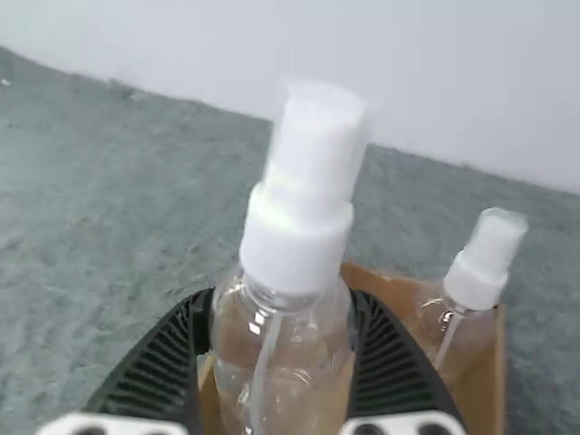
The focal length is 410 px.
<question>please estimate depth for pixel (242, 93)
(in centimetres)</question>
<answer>Approximately 59.2 centimetres.</answer>
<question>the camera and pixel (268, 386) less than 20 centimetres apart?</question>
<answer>Yes</answer>
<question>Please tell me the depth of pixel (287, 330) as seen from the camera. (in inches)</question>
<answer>The depth is 4.3 inches.</answer>
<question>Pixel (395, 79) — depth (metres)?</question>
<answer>Estimated at 0.505 metres.</answer>
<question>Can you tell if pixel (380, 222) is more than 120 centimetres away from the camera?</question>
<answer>No</answer>
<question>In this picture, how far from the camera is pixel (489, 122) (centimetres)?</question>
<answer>It's 50.3 centimetres away.</answer>
